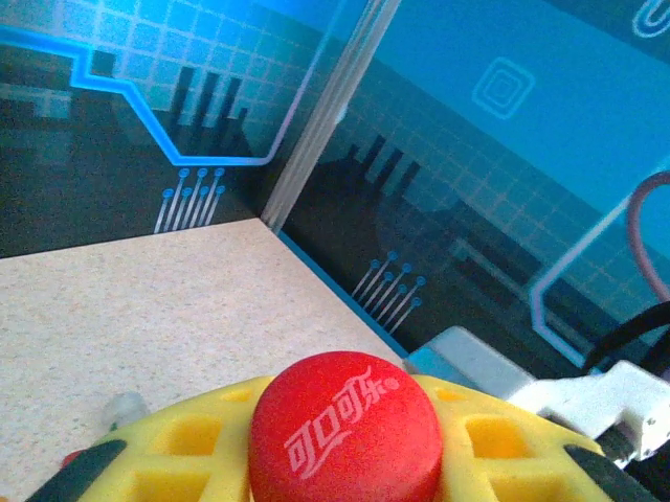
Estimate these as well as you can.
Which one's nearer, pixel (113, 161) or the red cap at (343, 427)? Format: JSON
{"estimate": "red cap at (343, 427)"}

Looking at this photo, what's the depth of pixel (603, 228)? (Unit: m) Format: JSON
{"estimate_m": 0.592}

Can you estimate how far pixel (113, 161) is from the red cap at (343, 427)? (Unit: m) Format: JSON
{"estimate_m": 0.597}

